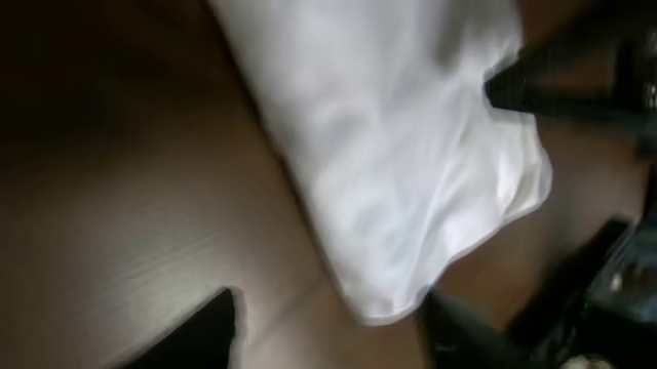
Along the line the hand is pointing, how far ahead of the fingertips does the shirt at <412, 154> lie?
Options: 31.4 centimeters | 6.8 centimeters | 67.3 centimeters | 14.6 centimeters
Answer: 14.6 centimeters
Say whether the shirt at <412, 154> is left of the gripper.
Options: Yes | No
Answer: No
